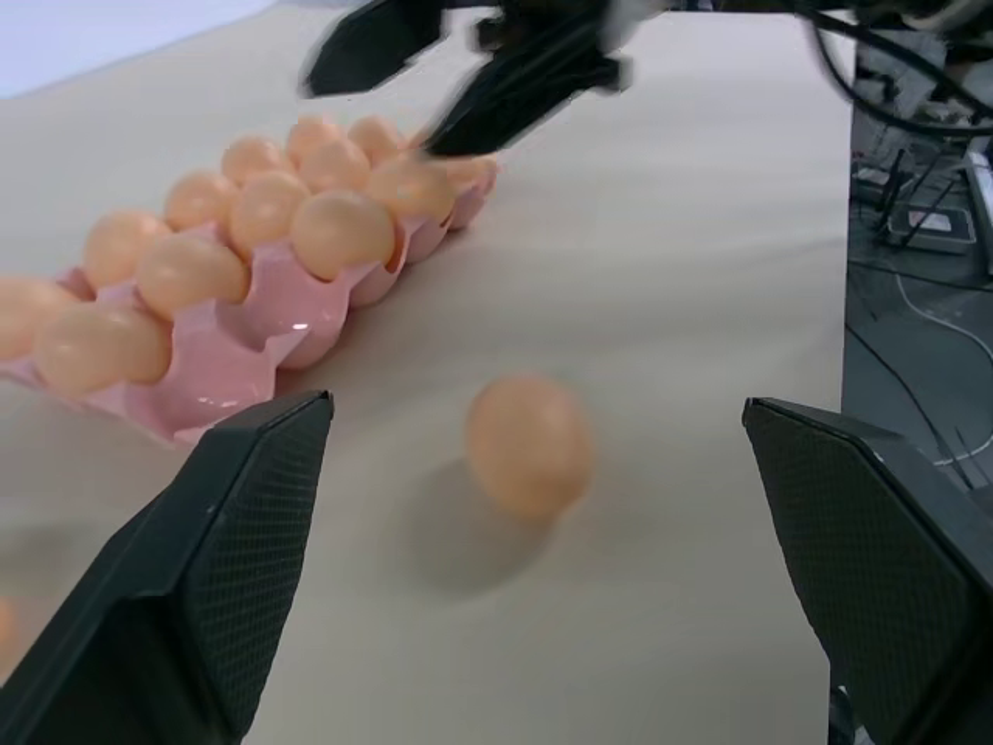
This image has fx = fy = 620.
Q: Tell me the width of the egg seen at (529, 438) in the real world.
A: 0.037 meters.
